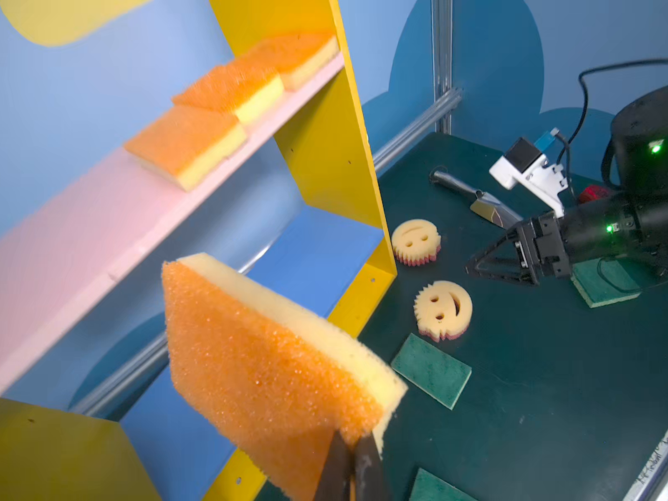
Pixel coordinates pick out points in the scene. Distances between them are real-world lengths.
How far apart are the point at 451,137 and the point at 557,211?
608 mm

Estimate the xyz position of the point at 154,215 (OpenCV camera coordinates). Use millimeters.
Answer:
(-140, -24, 232)

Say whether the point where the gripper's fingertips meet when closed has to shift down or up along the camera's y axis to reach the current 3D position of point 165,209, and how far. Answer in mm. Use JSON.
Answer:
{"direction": "up", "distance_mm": 88}

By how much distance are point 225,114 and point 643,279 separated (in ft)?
2.20

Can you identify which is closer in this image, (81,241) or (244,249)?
(81,241)

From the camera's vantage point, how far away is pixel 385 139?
804 millimetres

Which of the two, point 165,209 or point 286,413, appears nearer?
point 286,413

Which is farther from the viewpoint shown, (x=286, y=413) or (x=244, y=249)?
(x=244, y=249)

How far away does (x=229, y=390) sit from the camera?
0.391 feet

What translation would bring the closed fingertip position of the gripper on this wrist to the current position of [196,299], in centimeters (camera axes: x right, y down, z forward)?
(-6.4, -3.9, 3.7)

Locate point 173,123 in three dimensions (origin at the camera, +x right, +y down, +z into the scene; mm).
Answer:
(-157, -114, 298)

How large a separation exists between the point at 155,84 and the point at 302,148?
0.23 metres

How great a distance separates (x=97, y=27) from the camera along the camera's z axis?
400 millimetres

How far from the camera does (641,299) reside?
433mm

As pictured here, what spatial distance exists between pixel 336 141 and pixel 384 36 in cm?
39.3

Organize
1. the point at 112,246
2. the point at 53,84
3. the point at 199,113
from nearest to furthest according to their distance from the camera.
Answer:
1. the point at 112,246
2. the point at 199,113
3. the point at 53,84

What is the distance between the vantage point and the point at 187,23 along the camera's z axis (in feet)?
1.47

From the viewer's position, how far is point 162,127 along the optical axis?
0.30 meters

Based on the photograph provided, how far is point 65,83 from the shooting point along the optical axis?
1.322 ft

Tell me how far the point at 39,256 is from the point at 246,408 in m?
0.25

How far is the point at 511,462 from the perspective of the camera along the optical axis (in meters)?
0.36

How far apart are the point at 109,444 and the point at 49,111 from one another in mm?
421

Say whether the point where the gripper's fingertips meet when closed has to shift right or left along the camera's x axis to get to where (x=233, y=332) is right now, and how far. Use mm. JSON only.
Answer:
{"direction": "left", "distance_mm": 44}

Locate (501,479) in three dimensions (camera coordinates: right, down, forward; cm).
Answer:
(23.6, 29.9, 35.3)

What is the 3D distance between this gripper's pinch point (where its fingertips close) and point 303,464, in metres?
0.02

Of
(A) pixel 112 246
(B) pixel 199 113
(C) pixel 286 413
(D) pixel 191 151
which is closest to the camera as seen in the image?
(C) pixel 286 413

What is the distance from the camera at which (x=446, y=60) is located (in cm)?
75.5
